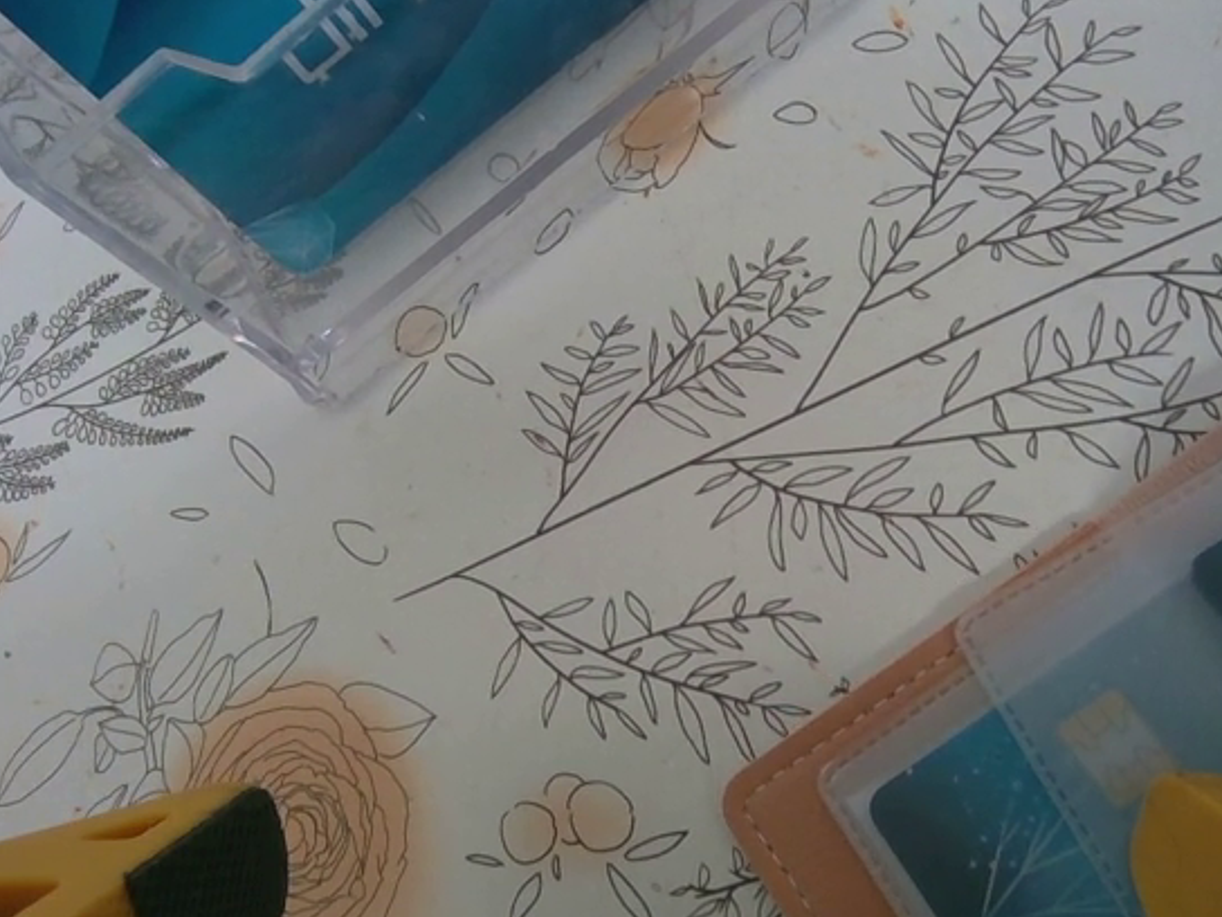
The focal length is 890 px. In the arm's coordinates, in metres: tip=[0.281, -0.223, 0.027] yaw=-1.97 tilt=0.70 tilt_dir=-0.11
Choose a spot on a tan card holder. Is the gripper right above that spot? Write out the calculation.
Tan card holder: at (814, 825)
Spot straight below the gripper: (742, 802)
Offset right in the picture: about 0.009 m
Offset up in the picture: about -0.003 m
Picture right, in the arm's axes = (cos(yaw), sin(yaw)) = (cos(-1.97), sin(-1.97)) = (-0.389, -0.921)
Picture up, in the arm's axes = (-sin(yaw), cos(yaw)) = (0.921, -0.389)
Move = offset right * picture right + offset up * picture up = 0.009 * (-0.389, -0.921) + (-0.003) * (0.921, -0.389) = (-0.006, -0.007) m
Goal = tip + move = (0.281, -0.223) + (-0.006, -0.007) = (0.275, -0.230) m
Length of the move = sqrt((-0.006)^2 + (-0.007)^2) = 0.009 m
Lined up (within 0.02 m)? 0.009 < 0.02, so yes
